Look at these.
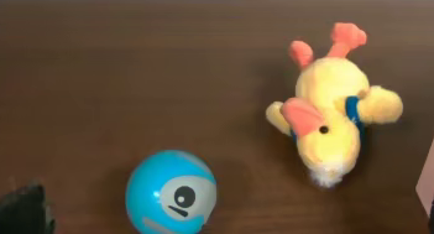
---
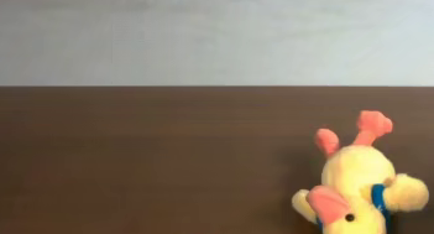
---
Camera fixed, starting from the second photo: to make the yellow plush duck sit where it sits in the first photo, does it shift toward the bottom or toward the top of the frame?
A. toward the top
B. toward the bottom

A.

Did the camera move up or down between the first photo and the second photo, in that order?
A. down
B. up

B.

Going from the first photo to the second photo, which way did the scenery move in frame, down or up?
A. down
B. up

A.

